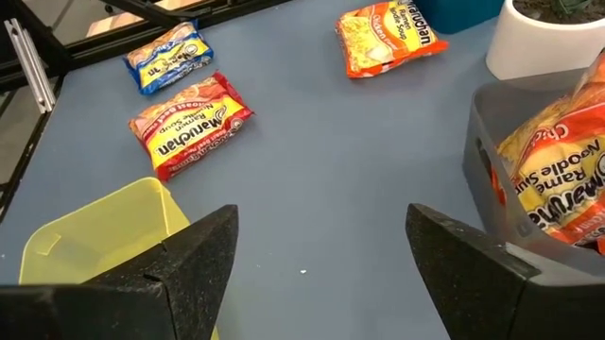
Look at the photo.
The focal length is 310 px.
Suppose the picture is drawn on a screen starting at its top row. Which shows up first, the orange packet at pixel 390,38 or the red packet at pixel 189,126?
the orange packet
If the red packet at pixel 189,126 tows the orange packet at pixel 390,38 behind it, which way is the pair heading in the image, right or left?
left
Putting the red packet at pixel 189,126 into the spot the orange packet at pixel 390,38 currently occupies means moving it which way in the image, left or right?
right
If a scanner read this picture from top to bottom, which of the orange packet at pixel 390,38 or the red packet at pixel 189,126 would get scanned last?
the red packet
